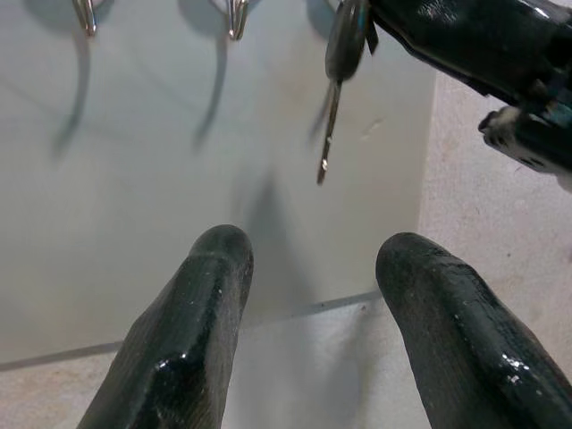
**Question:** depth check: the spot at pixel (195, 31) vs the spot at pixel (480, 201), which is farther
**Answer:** the spot at pixel (480, 201)

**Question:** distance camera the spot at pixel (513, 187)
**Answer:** 10.5 inches

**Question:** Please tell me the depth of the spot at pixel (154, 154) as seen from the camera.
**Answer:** 7.0 inches

